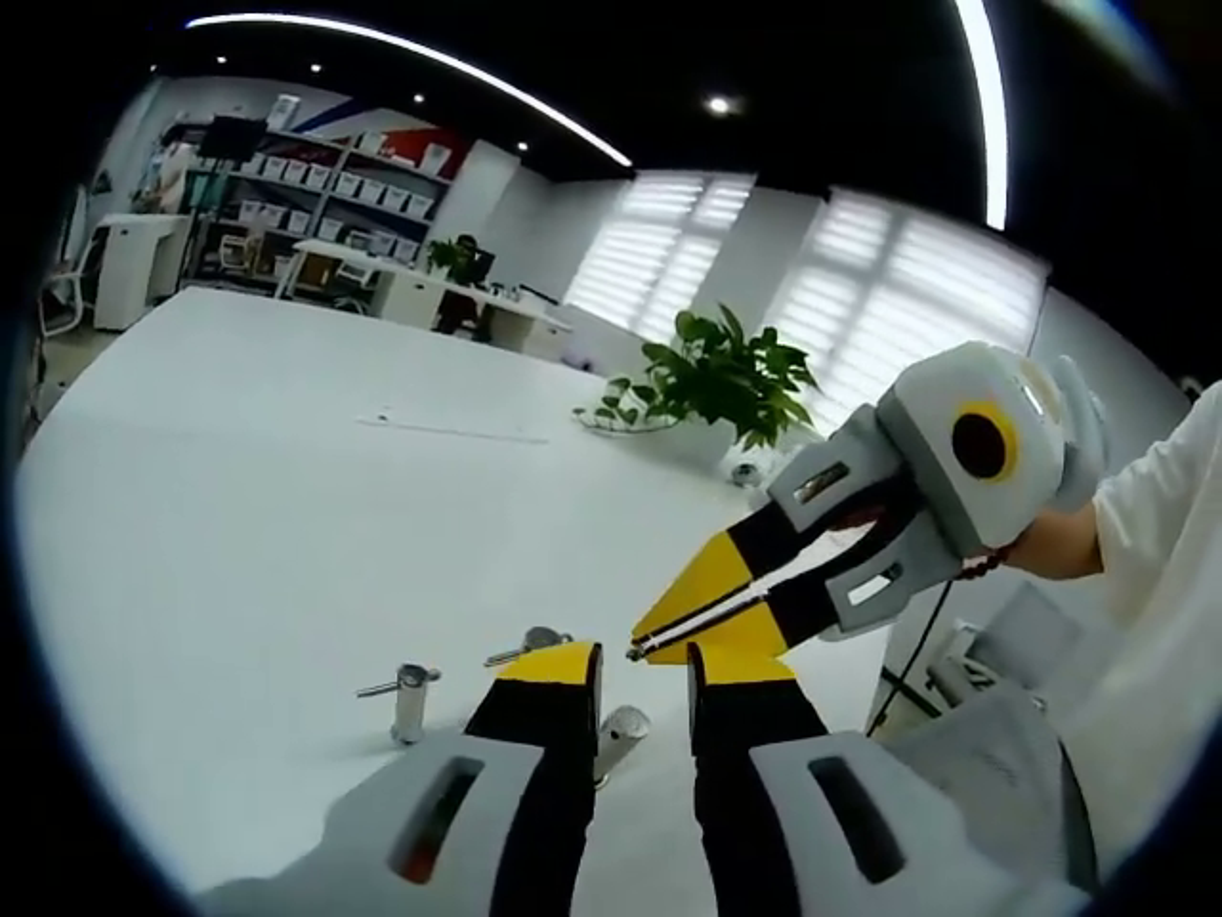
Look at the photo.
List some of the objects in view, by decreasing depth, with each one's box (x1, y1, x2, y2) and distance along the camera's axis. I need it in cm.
- white window blind: [565, 172, 754, 342]; 345.8 cm
- white storage box: [382, 185, 411, 212]; 335.8 cm
- white desk: [275, 239, 571, 361]; 230.6 cm
- white window blind: [769, 191, 1048, 436]; 213.1 cm
- green potted plant: [575, 304, 817, 462]; 82.3 cm
- metal cylinder: [594, 705, 651, 789]; 15.4 cm
- metal cylinder: [391, 663, 441, 745]; 12.5 cm

